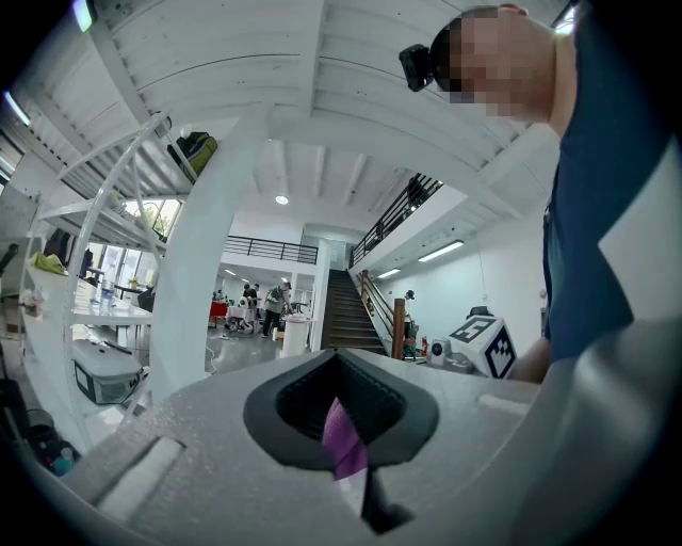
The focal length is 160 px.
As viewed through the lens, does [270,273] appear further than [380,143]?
Yes

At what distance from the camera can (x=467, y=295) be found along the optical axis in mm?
2691

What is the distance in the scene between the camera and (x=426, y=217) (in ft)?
7.766

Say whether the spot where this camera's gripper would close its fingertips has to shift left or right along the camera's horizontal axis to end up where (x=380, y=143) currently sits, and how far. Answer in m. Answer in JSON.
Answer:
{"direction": "right", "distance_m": 0.377}

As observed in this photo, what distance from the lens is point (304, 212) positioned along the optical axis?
692.8 centimetres

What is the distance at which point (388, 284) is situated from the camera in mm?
5794

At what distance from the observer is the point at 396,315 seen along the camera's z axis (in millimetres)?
2864

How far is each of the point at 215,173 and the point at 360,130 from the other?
1.226 meters

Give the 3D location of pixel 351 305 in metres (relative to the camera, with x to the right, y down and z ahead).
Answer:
(0.335, 0.954, 4.372)

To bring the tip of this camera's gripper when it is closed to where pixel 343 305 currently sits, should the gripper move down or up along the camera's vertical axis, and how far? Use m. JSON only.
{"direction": "down", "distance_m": 0.883}

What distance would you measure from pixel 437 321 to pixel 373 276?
2.658 metres

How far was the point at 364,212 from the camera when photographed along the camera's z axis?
24.348 ft

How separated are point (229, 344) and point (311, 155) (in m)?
6.103

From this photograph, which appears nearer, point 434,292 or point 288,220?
point 434,292

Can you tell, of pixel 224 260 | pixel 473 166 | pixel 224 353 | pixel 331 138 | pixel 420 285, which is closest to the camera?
pixel 331 138

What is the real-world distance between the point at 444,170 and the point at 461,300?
8.571 feet

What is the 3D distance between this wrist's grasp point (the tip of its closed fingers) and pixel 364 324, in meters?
3.826

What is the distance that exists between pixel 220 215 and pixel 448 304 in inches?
159.41

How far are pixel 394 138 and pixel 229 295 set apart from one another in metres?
7.900

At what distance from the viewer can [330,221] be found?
278.21 inches

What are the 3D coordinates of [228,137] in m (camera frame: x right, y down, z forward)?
(-0.799, -0.973, 0.824)

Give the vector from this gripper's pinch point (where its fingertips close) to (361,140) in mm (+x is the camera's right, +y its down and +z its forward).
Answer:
(196, -1223, 1089)

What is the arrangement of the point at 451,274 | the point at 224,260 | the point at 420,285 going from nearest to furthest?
the point at 451,274, the point at 420,285, the point at 224,260

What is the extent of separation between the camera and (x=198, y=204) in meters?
0.689

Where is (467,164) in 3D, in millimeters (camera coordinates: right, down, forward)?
(1472, -1222, 1355)

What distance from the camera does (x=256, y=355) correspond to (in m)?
2.392

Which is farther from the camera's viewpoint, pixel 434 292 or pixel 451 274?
pixel 434 292
